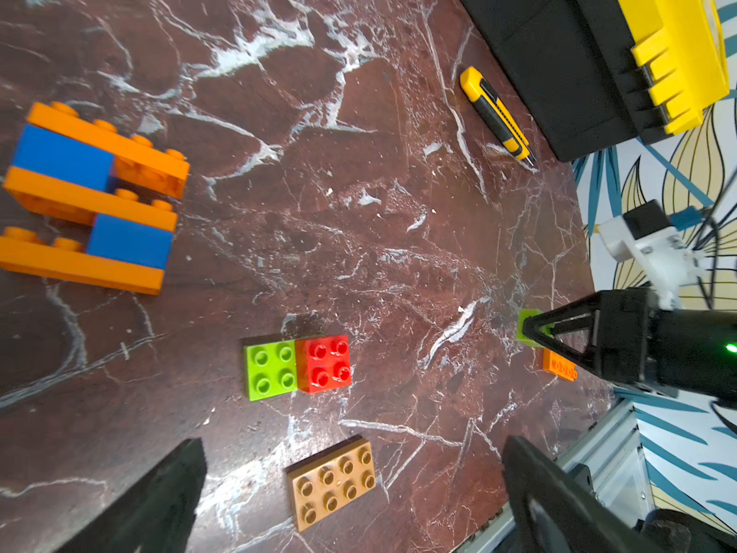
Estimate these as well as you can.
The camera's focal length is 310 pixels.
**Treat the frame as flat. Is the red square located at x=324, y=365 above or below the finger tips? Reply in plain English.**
The red square located at x=324, y=365 appears above the finger tips in the frame.

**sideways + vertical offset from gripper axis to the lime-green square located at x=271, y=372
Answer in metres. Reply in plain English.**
The alignment correction needed for the lime-green square located at x=271, y=372 in the end effector's frame is 0.052 metres to the left and 0.055 metres down.

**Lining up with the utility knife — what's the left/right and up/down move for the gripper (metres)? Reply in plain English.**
0.186 metres to the right and 0.082 metres up in the end effector's frame.

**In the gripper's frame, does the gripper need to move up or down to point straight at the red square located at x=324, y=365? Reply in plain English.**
In the gripper's own frame, pointing straight at the red square located at x=324, y=365 requires the gripper to move down.

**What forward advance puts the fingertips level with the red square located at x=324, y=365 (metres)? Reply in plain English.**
0.094 metres in the pointing direction.

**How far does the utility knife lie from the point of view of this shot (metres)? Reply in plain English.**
Approximately 0.388 metres.

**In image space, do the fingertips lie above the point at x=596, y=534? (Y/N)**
Y.

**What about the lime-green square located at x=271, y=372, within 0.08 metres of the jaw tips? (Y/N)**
N

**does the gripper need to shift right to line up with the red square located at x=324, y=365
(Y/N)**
N

